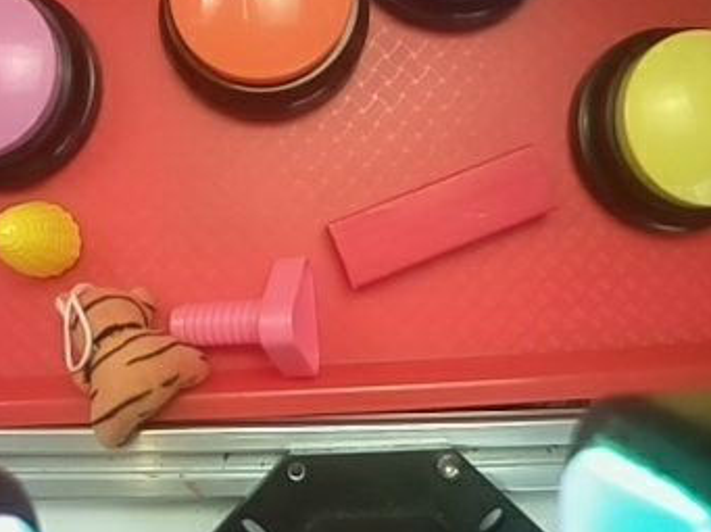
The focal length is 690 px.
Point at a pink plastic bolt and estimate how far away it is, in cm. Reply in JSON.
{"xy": [261, 313], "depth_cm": 25.4}
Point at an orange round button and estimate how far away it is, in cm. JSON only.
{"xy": [265, 5], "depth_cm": 26.3}
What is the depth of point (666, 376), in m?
0.281
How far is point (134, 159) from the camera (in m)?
0.297
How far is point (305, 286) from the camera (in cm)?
27.9
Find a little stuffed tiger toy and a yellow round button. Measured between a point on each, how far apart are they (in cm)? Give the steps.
Little stuffed tiger toy: at (130, 359), depth ~ 26.2 cm
Yellow round button: at (693, 122), depth ~ 26.3 cm
Offset across the image ~ 23.7 cm
Depth offset = 26.3 - 26.2 = 0.1 cm
Distance = sqrt(offset across the image**2 + depth offset**2) = sqrt(23.7**2 + 0.1**2) = 23.7 cm
